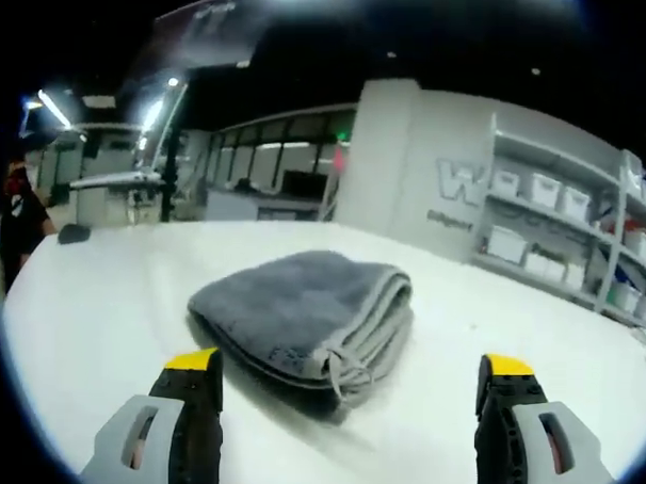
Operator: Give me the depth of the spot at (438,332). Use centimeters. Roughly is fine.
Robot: 25 cm or so.
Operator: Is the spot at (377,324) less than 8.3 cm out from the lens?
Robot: no
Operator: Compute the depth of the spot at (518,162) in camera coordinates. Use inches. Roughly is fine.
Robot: Its depth is about 64 in.
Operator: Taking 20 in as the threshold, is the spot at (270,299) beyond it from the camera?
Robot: no
